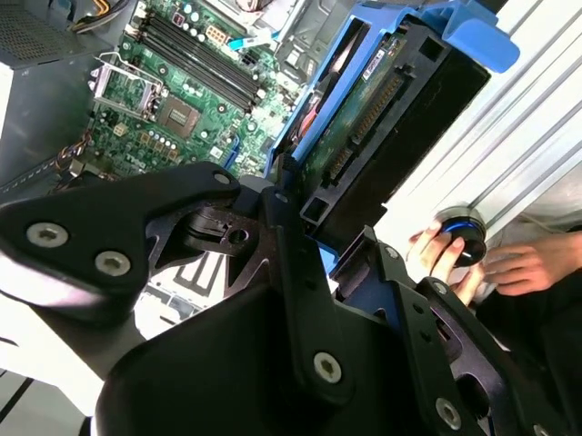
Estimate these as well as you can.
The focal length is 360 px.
How far from the camera would you say the point at <153, 167> is? Roughly is fine.
approx. 18 inches
If you stretched a string from the point at <497, 89> straight to the point at <279, 262>, how long would it be? Roughly is fine.
approx. 16 inches
Give me the range from the camera to the point at <136, 341>. Roughly is fine.
approx. 3 inches
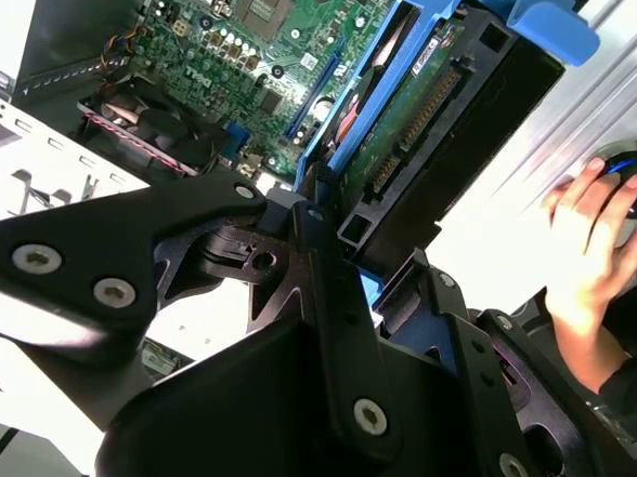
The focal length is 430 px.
How far from the camera would you say the point at <209, 296> is? Roughly is fine.
approx. 23 inches
If you stretched a string from the point at <315, 93> straight to the point at <450, 257>, how long would it be? Roughly is fine.
approx. 10 inches
Give me the range from the camera to the point at <315, 93>. Roughly is fine.
approx. 16 inches
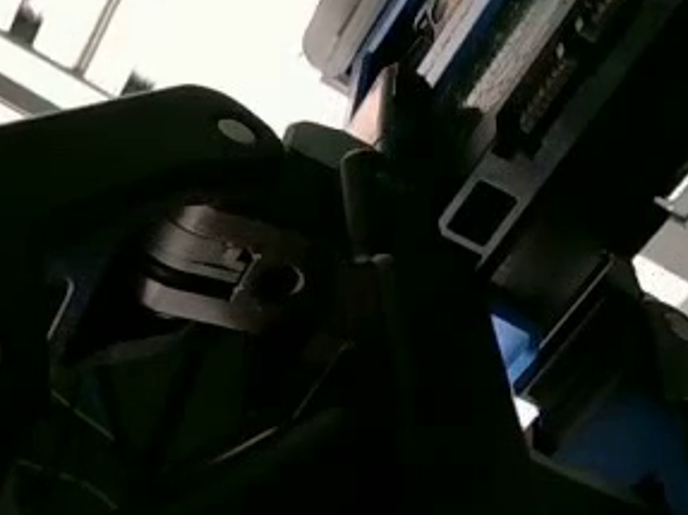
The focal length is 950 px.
How far from the camera would you say the point at <478, 106> is? Roughly is fine.
approx. 5 inches
If you stretched a string from the point at <478, 106> straight to the point at <377, 305>, how long would it be? Roughly is fine.
approx. 2 inches
Give me the range from the camera to the point at <377, 305>. Roughly is fine.
approx. 4 inches
